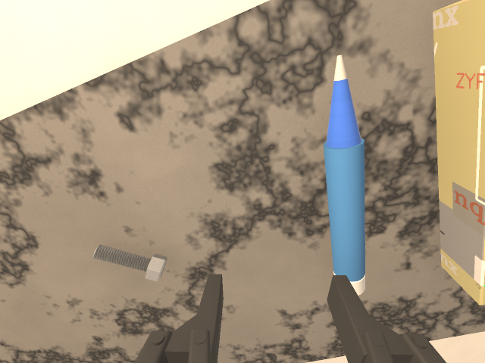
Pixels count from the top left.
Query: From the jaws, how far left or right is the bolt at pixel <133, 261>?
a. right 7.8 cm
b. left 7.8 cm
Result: b.
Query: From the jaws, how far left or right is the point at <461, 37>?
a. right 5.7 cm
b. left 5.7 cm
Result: a.
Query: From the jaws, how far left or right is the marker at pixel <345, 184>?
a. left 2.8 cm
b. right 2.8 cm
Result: b.
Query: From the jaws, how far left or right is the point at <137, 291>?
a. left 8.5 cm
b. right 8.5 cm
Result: a.
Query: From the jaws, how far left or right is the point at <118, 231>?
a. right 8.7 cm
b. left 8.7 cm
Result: b.
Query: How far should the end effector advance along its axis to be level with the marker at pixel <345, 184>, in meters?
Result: 0.010 m.
